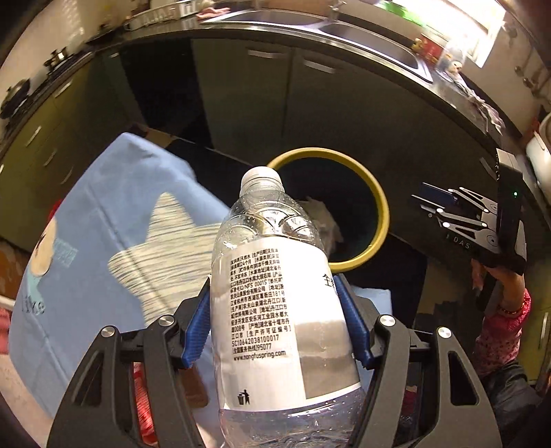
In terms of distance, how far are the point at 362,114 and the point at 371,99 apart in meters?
0.064

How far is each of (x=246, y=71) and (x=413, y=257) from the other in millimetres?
1186

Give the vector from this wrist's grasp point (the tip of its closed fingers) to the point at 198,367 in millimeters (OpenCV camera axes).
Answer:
(-86, 127, 66)

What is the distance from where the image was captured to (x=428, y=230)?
792mm

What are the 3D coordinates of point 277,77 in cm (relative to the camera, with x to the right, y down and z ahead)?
(1.4, -47.6, 55.4)

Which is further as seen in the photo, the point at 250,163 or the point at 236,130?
the point at 250,163

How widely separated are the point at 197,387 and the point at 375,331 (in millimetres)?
226

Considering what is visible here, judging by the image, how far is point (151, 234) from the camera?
255 mm

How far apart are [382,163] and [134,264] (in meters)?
0.758

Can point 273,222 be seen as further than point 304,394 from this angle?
Yes

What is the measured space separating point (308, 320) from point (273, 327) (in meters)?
0.013

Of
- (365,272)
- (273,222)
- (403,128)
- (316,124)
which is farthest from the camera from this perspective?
(365,272)

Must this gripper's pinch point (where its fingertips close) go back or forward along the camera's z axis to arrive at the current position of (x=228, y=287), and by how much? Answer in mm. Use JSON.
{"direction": "back", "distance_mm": 42}

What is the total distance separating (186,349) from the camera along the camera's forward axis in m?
0.065

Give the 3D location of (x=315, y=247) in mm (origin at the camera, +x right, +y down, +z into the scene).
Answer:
(20, 10, 100)

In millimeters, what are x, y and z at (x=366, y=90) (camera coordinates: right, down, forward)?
(259, -379, 458)

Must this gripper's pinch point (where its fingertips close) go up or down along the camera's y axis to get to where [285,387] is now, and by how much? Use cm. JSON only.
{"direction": "down", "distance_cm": 1.9}

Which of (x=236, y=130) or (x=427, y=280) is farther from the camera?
(x=427, y=280)

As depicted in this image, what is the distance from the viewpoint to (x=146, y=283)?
22.9cm

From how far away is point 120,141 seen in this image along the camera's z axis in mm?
289

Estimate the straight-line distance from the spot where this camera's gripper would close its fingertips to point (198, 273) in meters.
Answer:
0.143

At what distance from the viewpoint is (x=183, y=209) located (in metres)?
0.272

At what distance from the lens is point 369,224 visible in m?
0.375

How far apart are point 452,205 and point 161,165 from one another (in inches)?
17.20

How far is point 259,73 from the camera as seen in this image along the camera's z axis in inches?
22.23

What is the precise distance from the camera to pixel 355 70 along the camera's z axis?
0.417 m

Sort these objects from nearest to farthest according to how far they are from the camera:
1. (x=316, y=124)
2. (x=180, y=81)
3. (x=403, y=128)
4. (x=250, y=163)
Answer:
(x=403, y=128)
(x=316, y=124)
(x=180, y=81)
(x=250, y=163)
